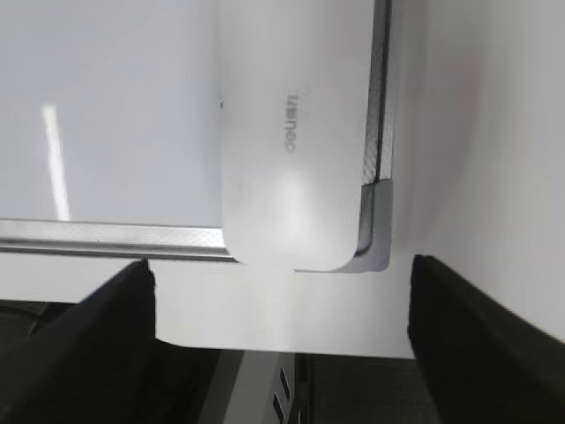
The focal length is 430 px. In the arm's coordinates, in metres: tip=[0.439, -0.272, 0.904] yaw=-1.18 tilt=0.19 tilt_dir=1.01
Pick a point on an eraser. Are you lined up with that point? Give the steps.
Eraser: pixel (296, 132)
Spot straight below the gripper: (296, 203)
Offset right in the image ≈ 0.000 m
Offset up in the image ≈ 0.032 m
Image right, in the arm's axes = (cos(yaw), sin(yaw)) = (cos(-1.18), sin(-1.18)) = (0.381, -0.925)
Image up, in the arm's axes = (-sin(yaw), cos(yaw)) = (0.925, 0.381)
Move = offset right · image right + offset up · image up = 0.000 · (0.381, -0.925) + 0.032 · (0.925, 0.381) = (0.030, 0.012) m
New position = tip + move = (0.439, -0.272) + (0.030, 0.012) = (0.469, -0.260) m
Distance to move = √(0.030² + 0.012²) = 0.032 m
Lined up (within 0.02 m)? 0.032 ≥ 0.02, so no
